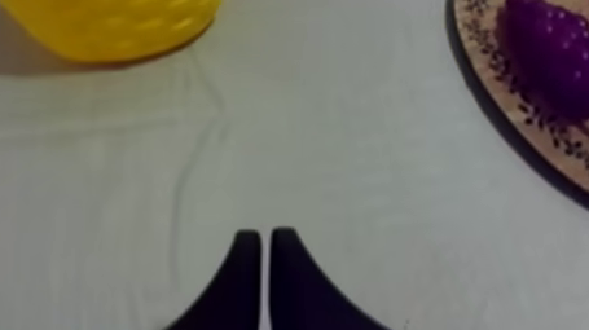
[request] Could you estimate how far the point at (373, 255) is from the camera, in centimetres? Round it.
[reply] About 27 cm from the camera.
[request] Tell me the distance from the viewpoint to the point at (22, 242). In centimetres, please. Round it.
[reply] I'd estimate 27 cm.
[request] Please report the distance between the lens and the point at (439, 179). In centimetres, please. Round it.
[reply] I'd estimate 30 cm.
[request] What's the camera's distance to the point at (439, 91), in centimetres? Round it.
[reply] Its depth is about 34 cm.
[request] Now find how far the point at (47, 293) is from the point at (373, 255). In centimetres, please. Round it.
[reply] Somewhere around 19 cm.
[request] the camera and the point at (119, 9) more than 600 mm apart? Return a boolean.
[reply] false
